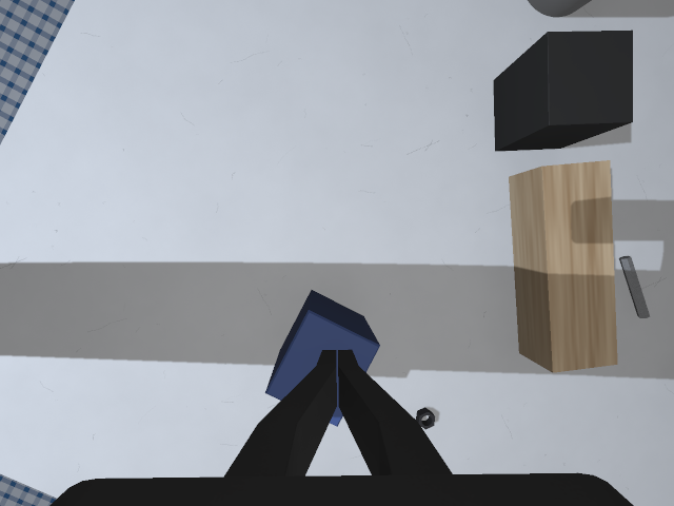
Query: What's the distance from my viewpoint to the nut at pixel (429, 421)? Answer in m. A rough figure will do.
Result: Its depth is about 0.24 meters.
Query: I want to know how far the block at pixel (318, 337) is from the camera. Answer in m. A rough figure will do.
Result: Its depth is about 0.16 meters.
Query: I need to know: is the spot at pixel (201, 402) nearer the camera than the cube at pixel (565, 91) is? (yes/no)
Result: no
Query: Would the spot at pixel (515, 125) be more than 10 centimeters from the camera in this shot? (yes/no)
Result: yes
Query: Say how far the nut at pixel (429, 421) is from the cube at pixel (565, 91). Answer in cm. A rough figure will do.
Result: I get 25 centimeters.
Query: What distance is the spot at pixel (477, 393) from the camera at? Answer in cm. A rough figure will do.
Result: Around 24 centimeters.
